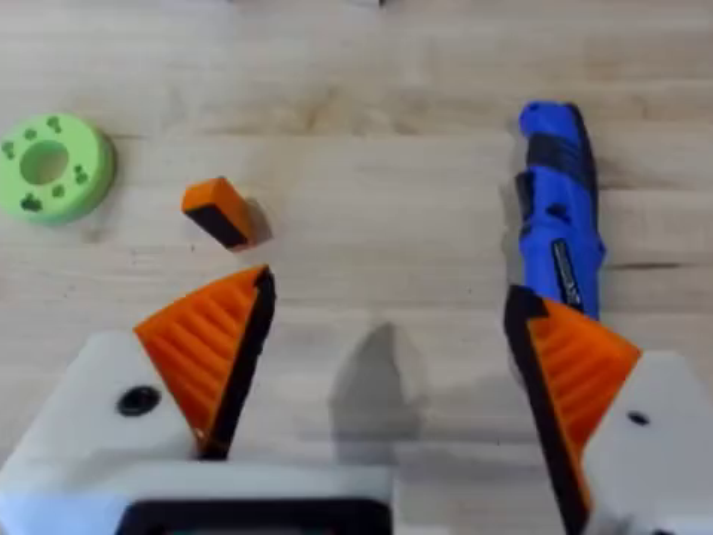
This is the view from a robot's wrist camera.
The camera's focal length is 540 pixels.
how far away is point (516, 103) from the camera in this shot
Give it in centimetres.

Somewhere near 41.2 cm.

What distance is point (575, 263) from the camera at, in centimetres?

It's roughly 33.4 cm from the lens.

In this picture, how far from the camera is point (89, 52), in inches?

That's 18.4 in.

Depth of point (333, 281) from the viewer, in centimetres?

It's roughly 39.0 cm from the lens.

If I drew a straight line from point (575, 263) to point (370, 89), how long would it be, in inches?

I'd say 8.3 in.

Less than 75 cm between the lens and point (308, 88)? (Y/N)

Y.

